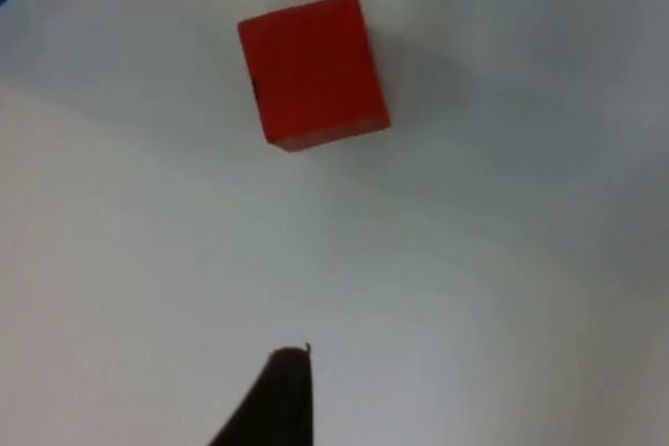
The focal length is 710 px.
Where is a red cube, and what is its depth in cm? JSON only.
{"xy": [308, 54], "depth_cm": 27.7}
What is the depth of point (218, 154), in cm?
32.9
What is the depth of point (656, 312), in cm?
30.5
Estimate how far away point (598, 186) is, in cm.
31.0
